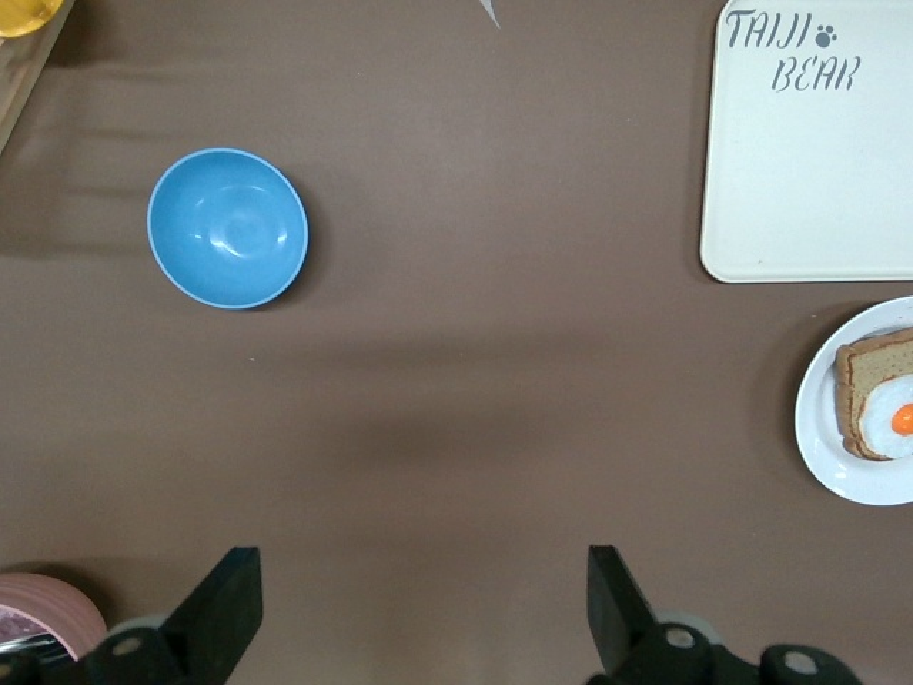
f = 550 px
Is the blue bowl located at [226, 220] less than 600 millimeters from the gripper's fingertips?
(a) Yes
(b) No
(a)
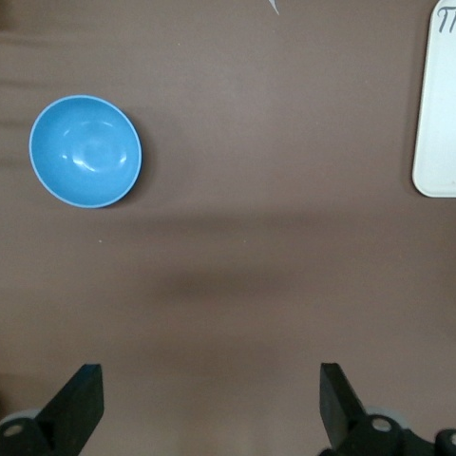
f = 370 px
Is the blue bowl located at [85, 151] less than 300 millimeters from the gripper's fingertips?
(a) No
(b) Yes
(a)
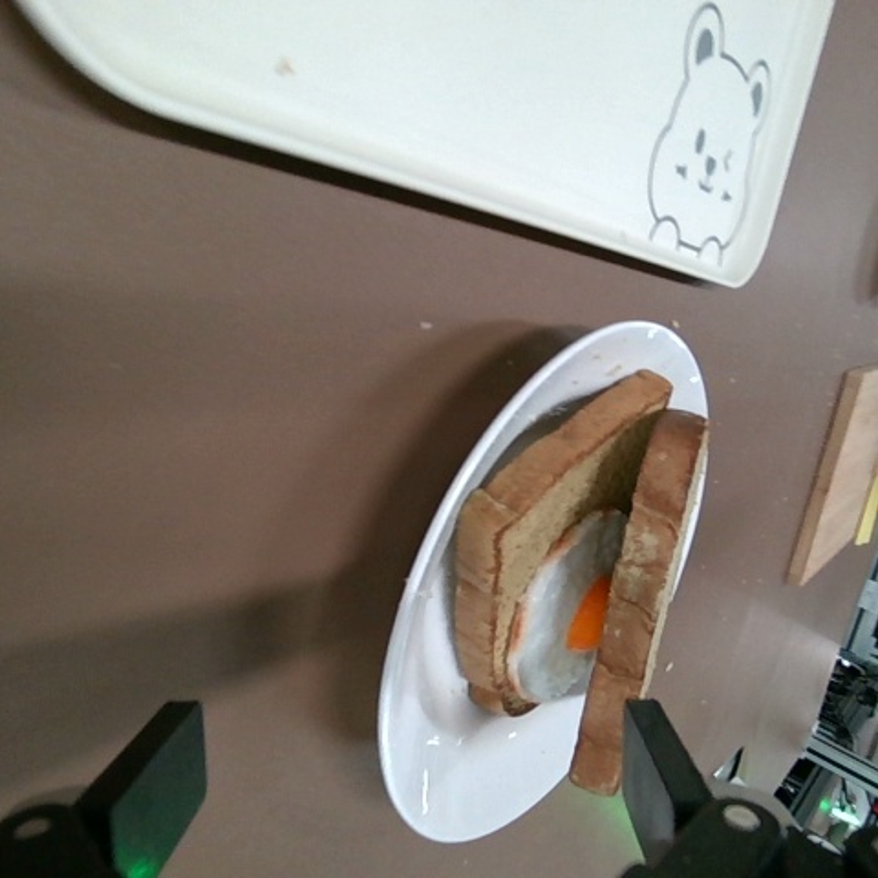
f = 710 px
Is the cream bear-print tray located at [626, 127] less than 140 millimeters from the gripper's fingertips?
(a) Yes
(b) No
(b)
